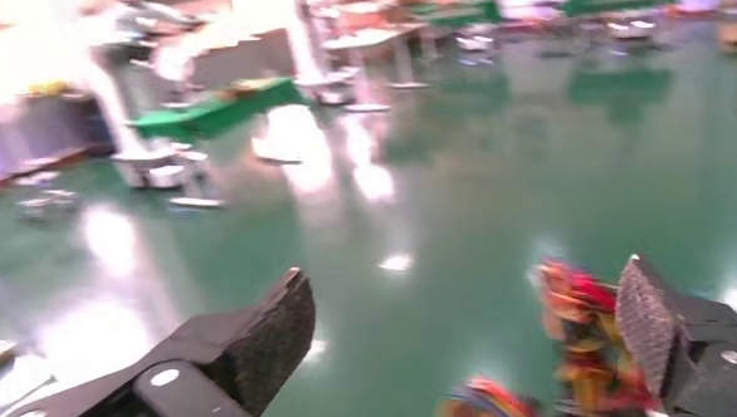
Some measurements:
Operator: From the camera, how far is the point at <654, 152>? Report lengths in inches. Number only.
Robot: 118.2
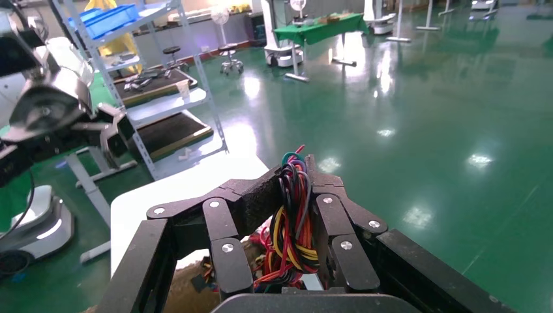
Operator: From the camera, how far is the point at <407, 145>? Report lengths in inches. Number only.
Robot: 86.7
